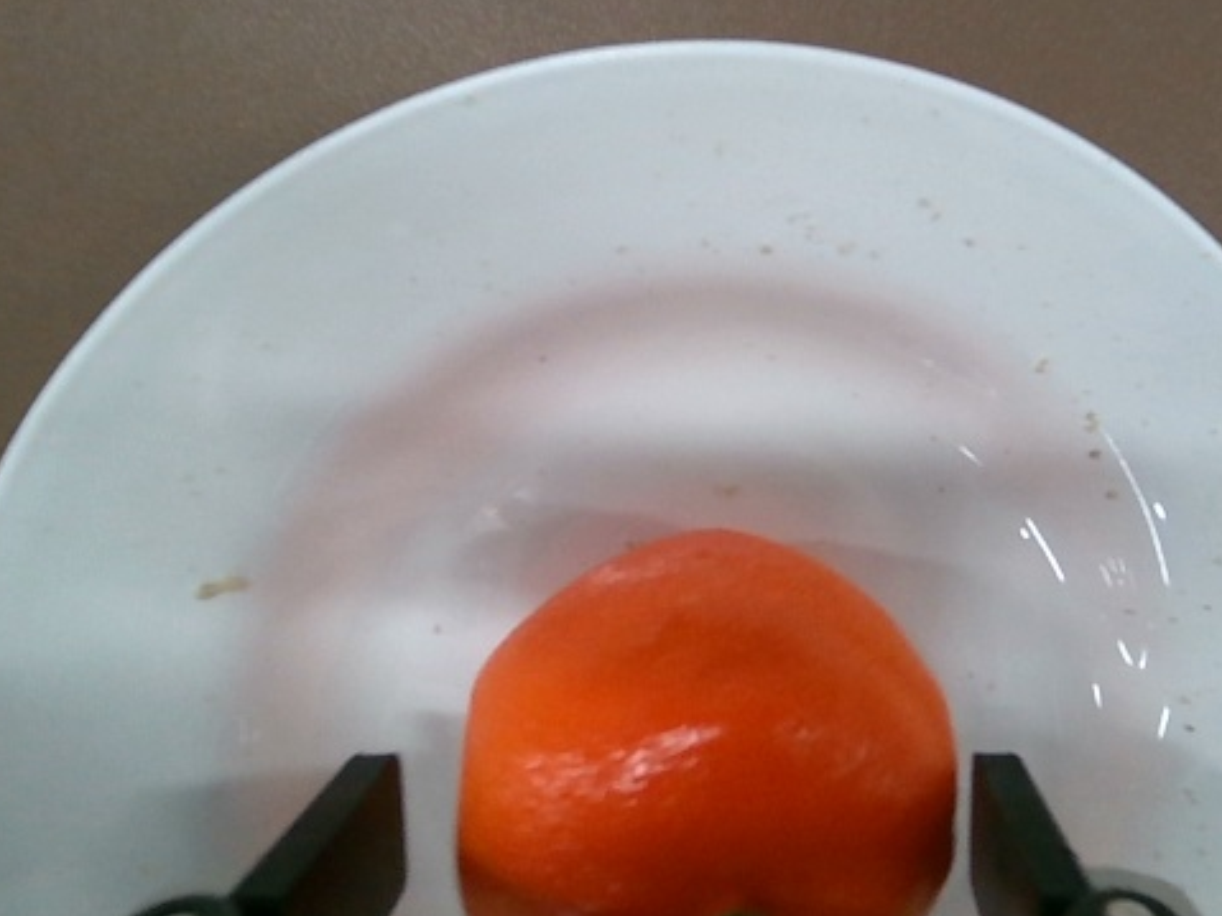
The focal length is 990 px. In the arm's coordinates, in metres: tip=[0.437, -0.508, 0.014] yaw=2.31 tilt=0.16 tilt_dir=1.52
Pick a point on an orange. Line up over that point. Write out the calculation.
Orange: pixel (713, 764)
Where the gripper would land: (688, 777)
Error right in the image ≈ 0.002 m
Error up in the image ≈ 0.027 m
Image right, in the arm's axes = (cos(yaw), sin(yaw)) = (cos(2.31), sin(2.31)) = (-0.674, 0.739)
Image up, in the arm's axes = (-sin(yaw), cos(yaw)) = (-0.739, -0.674)
Move = error right × image right + error up × image up = 0.002 × (-0.674, 0.739) + 0.027 × (-0.739, -0.674) = (-0.021, -0.017) m
Target = tip + move = (0.437, -0.508) + (-0.021, -0.017) = (0.416, -0.525) m
Length of the move = √((-0.021)² + (-0.017)²) = 0.027 m
Lined up to begin with (within 0.02 m)? 0.027 ≥ 0.02, so no
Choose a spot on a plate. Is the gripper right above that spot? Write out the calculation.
Plate: pixel (692, 213)
Where the gripper would land: (688, 777)
Error right in the image ≈ 0.004 m
Error up in the image ≈ 0.091 m
Image right, in the arm's axes = (cos(yaw), sin(yaw)) = (cos(2.31), sin(2.31)) = (-0.674, 0.739)
Image up, in the arm's axes = (-sin(yaw), cos(yaw)) = (-0.739, -0.674)
Move = error right × image right + error up × image up = 0.004 × (-0.674, 0.739) + 0.091 × (-0.739, -0.674) = (-0.070, -0.058) m
Target = tip + move = (0.437, -0.508) + (-0.070, -0.058) = (0.367, -0.566) m
Length of the move = √((-0.070)² + (-0.058)²) = 0.091 m
Lined up (within 0.02 m)? 0.091 ≥ 0.02, so no
